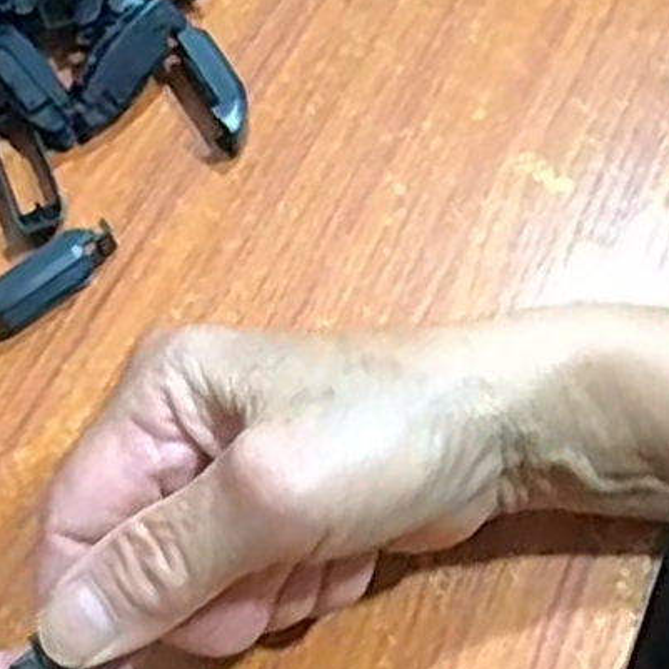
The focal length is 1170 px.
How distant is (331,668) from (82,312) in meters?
0.13

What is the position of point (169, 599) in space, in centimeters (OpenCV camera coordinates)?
(-3.4, 5.5, 24.8)

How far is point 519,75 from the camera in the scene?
395mm

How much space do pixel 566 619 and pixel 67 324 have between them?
0.17 metres

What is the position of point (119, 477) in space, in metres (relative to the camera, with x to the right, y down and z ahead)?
(-0.048, 0.032, 0.265)

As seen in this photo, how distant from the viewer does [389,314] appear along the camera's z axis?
35.4cm

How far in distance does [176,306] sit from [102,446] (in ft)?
0.33

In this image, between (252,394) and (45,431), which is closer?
(252,394)

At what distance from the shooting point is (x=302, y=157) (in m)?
0.38

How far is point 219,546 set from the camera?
24.2cm

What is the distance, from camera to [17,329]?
35.5 centimetres

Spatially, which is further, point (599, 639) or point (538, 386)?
point (599, 639)

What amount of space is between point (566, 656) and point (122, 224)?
0.19 m

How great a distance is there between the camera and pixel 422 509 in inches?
10.15

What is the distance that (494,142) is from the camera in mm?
383

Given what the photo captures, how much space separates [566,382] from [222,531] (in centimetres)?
8.6

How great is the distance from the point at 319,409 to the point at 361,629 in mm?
90

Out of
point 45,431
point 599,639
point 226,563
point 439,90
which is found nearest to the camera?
point 226,563

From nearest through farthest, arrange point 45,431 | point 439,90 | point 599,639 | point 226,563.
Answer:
1. point 226,563
2. point 599,639
3. point 45,431
4. point 439,90

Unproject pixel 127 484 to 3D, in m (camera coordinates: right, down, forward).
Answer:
(-0.046, 0.033, 0.265)

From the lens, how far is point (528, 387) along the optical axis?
0.27 meters

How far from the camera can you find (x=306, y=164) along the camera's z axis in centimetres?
38.3

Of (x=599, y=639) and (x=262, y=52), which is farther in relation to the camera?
(x=262, y=52)
